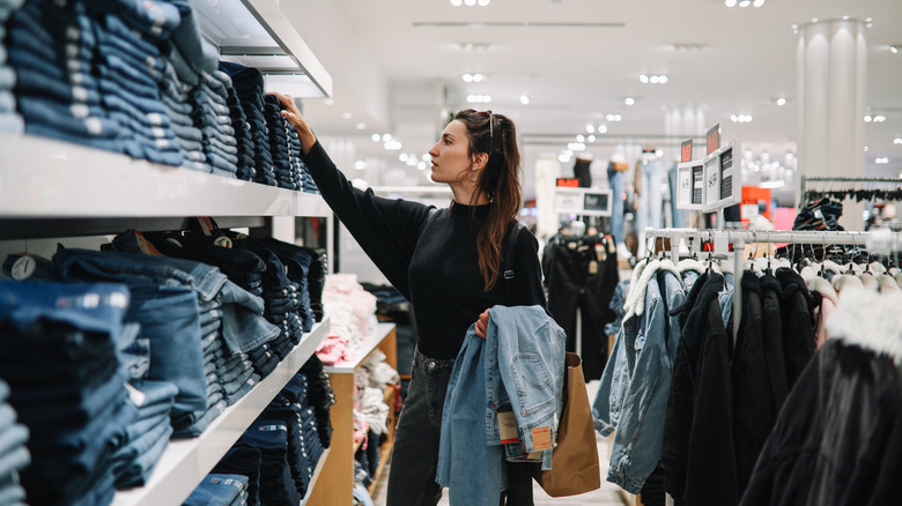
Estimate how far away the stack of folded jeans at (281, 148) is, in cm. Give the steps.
Edge pixels: (276, 96), (291, 189)
Real span ≈ 25.9 cm
Span in the image = √((291 - 276)² + (189 - 96)²) = 94 px
Focal length ≈ 700 px
Depth = focal length × real span / span in the image = 700 × 25.9 / 94 = 192.9 cm
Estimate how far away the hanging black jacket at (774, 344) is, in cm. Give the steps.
Edge pixels: (768, 274), (779, 409)
Real span ≈ 37.9 cm
Span in the image = √((779 - 768)² + (409 - 274)²) = 135 px
Depth = focal length × real span / span in the image = 700 × 37.9 / 135 = 196.5 cm
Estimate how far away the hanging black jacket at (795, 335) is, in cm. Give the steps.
Edge pixels: (779, 268), (791, 388)
Real span ≈ 34.1 cm
Span in the image = √((791 - 779)² + (388 - 268)²) = 121 px
Depth = focal length × real span / span in the image = 700 × 34.1 / 121 = 197.3 cm
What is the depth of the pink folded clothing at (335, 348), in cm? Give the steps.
Edge pixels: (315, 352), (351, 352)
Real span ≈ 16.4 cm
Span in the image = 351 - 315 = 36 px
Depth = focal length × real span / span in the image = 700 × 16.4 / 36 = 318.9 cm
